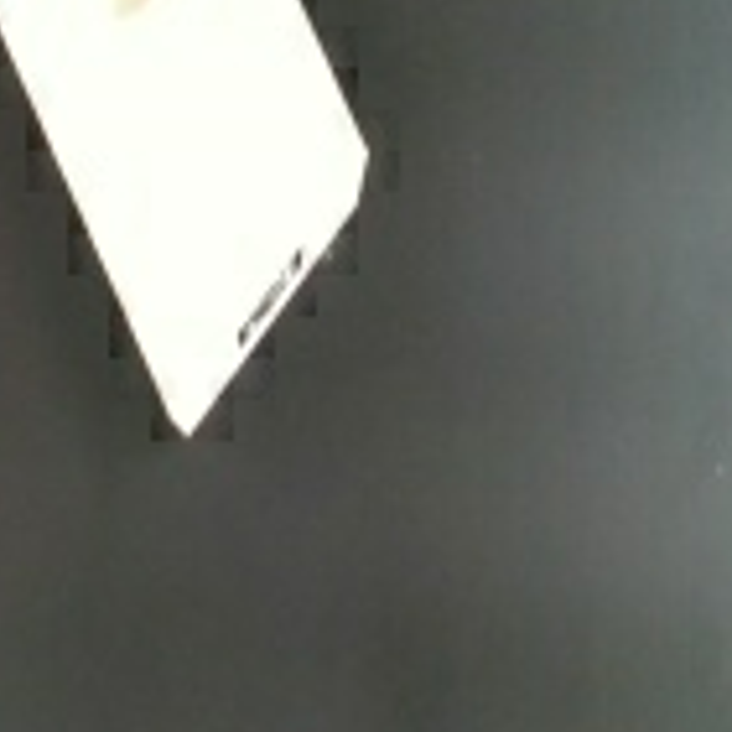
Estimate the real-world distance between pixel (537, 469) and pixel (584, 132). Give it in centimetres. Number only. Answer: 5.5
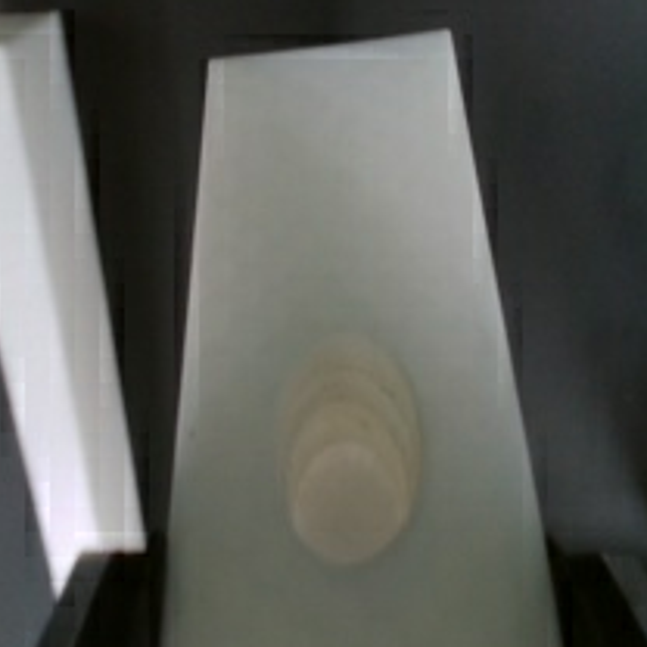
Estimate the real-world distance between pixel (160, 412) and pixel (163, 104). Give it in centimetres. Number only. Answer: 7.2
